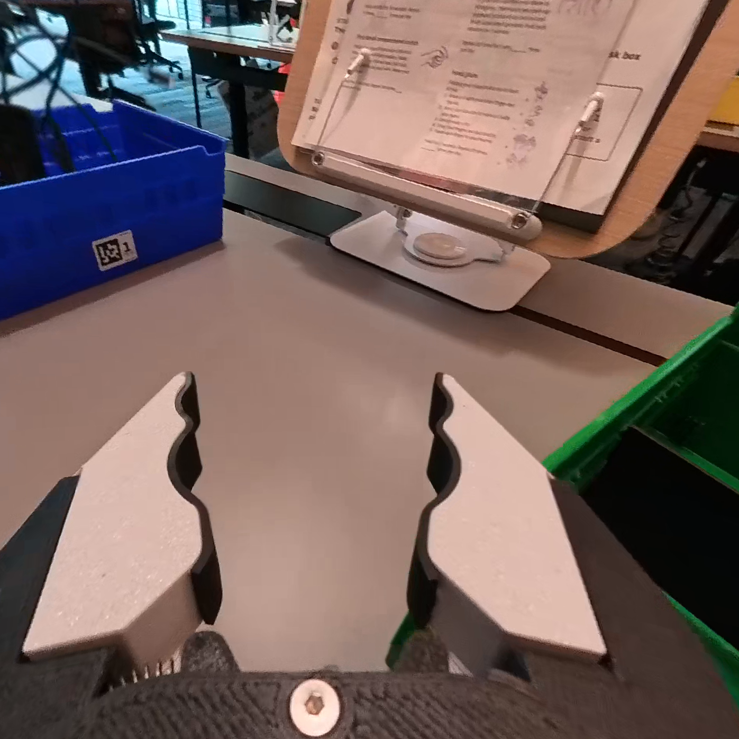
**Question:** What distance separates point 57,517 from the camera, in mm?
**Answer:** 69 millimetres.

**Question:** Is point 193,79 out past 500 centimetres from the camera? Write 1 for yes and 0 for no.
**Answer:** 0

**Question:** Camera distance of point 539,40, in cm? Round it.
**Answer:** 36 centimetres.

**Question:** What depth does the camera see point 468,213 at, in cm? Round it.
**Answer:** 37 centimetres.

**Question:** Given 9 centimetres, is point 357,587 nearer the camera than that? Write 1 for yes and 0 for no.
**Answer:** 0

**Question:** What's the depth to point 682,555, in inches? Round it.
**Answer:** 9 inches.

